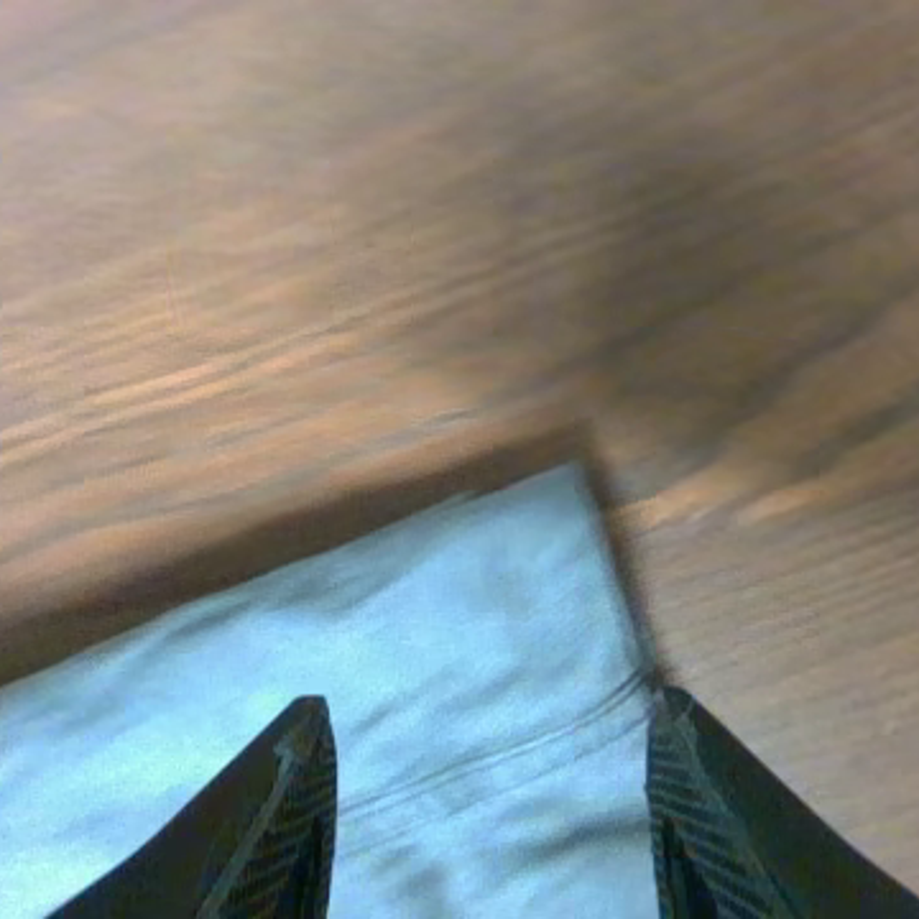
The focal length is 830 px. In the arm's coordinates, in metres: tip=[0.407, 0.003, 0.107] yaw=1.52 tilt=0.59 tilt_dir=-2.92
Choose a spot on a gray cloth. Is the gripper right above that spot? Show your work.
Gray cloth: pixel (455, 629)
Where the gripper would land: (567, 658)
Error right in the image ~ -0.028 m
Error up in the image ~ 0.007 m
Image right, in the arm's axes = (cos(yaw), sin(yaw)) = (cos(1.52), sin(1.52)) = (0.051, 0.999)
Image up, in the arm's axes = (-sin(yaw), cos(yaw)) = (-0.999, 0.051)
Move = error right * image right + error up * image up = -0.028 * (0.051, 0.999) + 0.007 * (-0.999, 0.051) = (-0.008, -0.028) m
Goal = tip + move = (0.407, 0.003) + (-0.008, -0.028) = (0.399, -0.025) m
Distance to move = sqrt((-0.008)**2 + (-0.028)**2) = 0.029 m
Lined up (within 0.02 m)? 0.029 >= 0.02, so no
